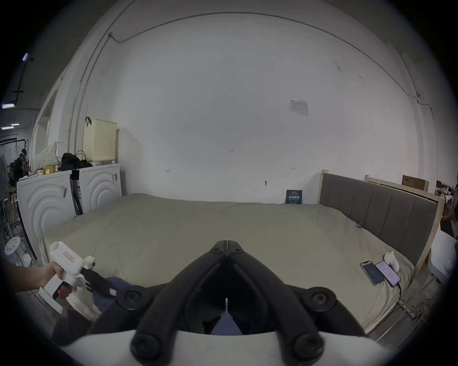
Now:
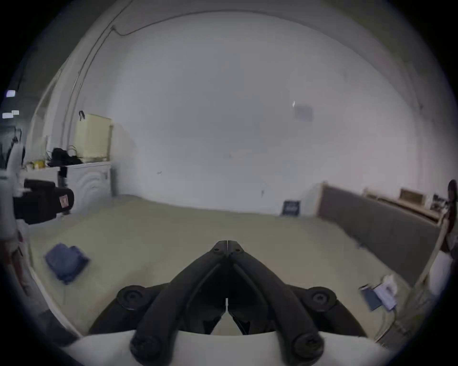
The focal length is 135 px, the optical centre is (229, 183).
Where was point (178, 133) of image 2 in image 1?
[182, 132]
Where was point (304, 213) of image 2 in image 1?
[306, 201]
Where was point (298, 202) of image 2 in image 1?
[300, 191]
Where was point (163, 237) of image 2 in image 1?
[176, 226]
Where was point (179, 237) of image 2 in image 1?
[190, 225]
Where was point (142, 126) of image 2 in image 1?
[148, 128]
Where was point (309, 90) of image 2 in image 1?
[304, 84]
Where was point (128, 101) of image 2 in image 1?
[133, 105]
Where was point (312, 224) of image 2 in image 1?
[314, 211]
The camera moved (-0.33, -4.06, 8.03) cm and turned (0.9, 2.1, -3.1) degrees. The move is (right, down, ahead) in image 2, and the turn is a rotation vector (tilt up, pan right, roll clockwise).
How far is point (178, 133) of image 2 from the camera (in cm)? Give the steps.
Same point in image 1: (182, 132)
Lens distortion: too large to triangulate
Estimated depth ≈ 112.4 cm
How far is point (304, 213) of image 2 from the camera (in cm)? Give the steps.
Same point in image 1: (306, 201)
Lens distortion: too large to triangulate
Estimated depth ≈ 118.1 cm
